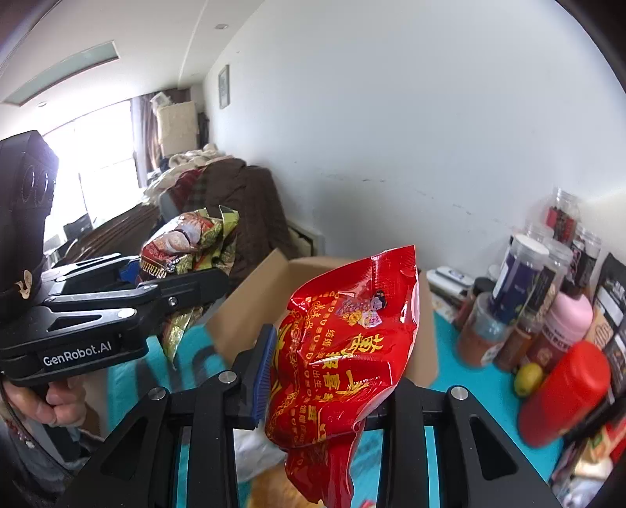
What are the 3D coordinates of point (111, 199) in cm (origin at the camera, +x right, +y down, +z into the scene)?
(-293.0, -100.1, 258.7)

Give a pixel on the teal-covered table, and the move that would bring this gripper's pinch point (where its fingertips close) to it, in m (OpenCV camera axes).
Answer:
(469, 375), offset (0.264, 0.143, 0.175)

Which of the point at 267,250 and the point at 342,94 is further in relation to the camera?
the point at 267,250

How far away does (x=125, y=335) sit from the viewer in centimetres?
6.7

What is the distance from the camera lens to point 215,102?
6.048 feet

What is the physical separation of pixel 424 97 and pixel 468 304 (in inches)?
18.62

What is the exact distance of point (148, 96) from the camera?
203.5 centimetres

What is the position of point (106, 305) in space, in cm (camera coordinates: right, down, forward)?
(-8.8, 1.7, 7.7)

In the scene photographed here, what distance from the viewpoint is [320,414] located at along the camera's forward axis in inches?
2.64

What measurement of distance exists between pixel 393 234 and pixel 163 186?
1709 millimetres

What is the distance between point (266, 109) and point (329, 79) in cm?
55.4

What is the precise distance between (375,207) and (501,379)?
575mm

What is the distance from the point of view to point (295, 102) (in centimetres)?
85.3

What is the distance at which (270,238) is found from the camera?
0.949m

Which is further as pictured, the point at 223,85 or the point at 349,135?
the point at 223,85

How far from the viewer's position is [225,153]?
1.908m

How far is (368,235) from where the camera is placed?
0.759m

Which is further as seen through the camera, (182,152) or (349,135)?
(182,152)
